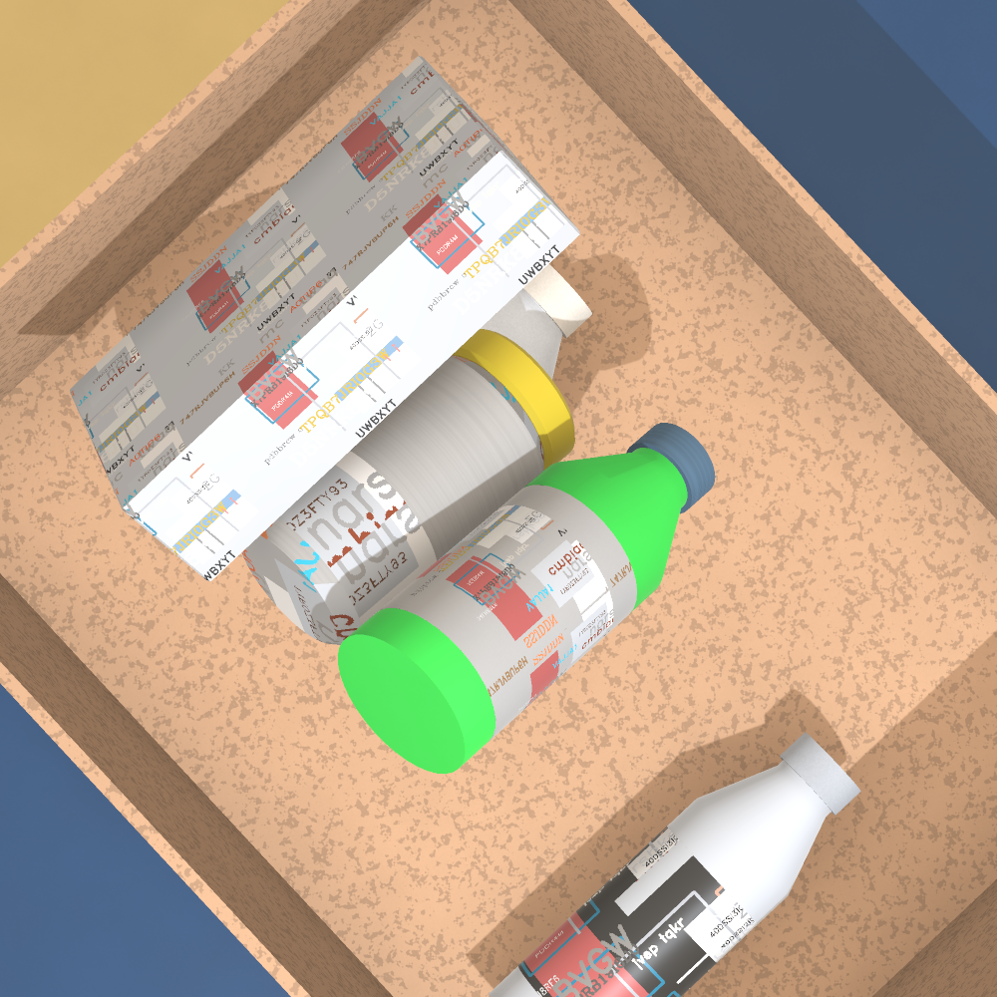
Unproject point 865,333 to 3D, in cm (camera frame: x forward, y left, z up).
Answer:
(105.6, -13.0, 5.8)

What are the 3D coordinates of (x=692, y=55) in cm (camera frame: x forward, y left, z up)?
(114.4, -7.4, 17.0)

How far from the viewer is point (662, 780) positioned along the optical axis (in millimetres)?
1132

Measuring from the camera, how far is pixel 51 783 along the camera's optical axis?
3.723ft

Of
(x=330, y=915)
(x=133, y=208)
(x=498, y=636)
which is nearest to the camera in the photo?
(x=498, y=636)

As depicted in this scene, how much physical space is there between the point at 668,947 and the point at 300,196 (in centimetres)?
30.2

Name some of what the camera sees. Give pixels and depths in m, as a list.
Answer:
- bottle [521,598]: 0.975 m

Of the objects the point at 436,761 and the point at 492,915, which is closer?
the point at 436,761

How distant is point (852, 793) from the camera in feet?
3.605

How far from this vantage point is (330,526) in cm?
99.2

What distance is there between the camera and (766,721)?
1.133m

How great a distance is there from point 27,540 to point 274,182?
6.52 inches

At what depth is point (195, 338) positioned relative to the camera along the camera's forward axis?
3.302 feet

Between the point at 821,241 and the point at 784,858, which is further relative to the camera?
the point at 784,858

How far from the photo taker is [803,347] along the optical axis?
1.137 metres

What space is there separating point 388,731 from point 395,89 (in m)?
0.219

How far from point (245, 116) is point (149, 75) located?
832 millimetres

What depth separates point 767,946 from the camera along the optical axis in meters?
1.130
